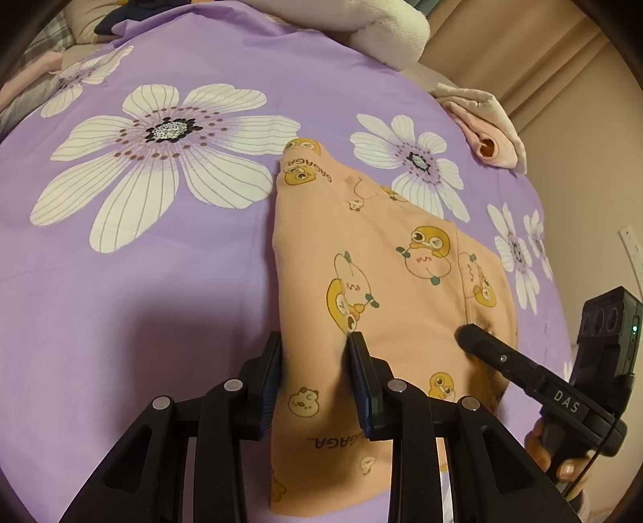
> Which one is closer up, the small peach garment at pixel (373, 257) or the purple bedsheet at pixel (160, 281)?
The purple bedsheet.
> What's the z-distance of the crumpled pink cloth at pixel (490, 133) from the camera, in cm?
Around 39.0 centimeters.
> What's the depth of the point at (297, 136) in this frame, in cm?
Around 23.1 centimeters.
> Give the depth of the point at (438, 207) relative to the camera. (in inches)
Around 11.8 inches.
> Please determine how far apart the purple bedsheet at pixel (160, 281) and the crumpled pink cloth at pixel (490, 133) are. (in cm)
Around 63.1 centimeters.
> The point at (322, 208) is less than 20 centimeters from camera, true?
Yes.
